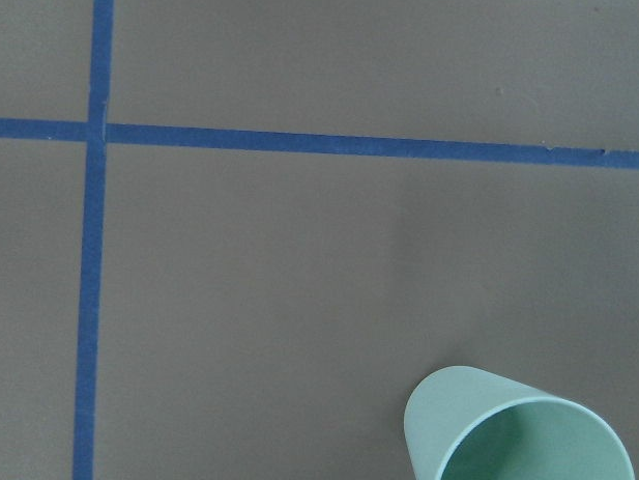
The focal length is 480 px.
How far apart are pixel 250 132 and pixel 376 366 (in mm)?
128

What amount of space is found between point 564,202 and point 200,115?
0.184 m

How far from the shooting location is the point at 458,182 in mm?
236

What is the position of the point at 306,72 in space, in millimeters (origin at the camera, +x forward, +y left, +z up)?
(229, 6, 80)

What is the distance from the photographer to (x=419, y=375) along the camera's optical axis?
238 millimetres

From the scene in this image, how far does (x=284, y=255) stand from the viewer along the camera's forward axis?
0.230 m

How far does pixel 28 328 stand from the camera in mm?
224

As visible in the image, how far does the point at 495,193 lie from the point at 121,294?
18.6cm

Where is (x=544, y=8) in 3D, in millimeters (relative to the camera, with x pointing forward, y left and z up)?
(238, -111, 115)

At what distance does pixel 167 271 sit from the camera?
0.742 ft

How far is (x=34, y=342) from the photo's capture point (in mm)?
224

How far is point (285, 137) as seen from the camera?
229 millimetres

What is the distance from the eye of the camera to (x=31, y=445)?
22.5cm

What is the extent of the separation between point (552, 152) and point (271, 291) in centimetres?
15.5

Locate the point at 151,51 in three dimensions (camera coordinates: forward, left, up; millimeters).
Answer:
(224, 78, 87)

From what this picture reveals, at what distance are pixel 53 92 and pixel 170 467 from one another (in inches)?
7.22

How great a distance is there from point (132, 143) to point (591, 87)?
22.6cm

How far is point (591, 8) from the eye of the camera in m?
0.240
